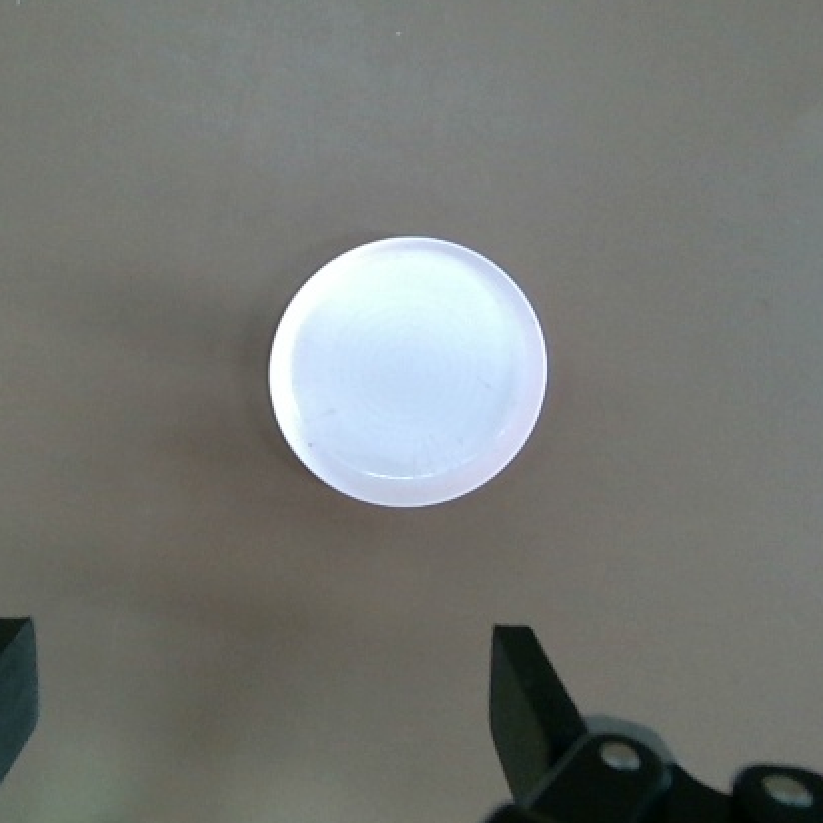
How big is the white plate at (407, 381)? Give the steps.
Physical size ≈ 18.4 cm
Edge pixels: (271, 372), (545, 372)
Size in pixels = 545 - 271 = 274 px
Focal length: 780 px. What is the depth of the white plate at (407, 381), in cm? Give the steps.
Depth = focal length * physical size / size in pixels = 780 * 18.4 / 274 = 52.4 cm
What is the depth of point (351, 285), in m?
0.520
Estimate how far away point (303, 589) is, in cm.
55.8
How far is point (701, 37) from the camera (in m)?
0.493
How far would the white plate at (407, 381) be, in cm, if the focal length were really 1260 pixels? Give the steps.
Depth = focal length * physical size / size in pixels = 1260 * 18.4 / 274 = 84.6 cm
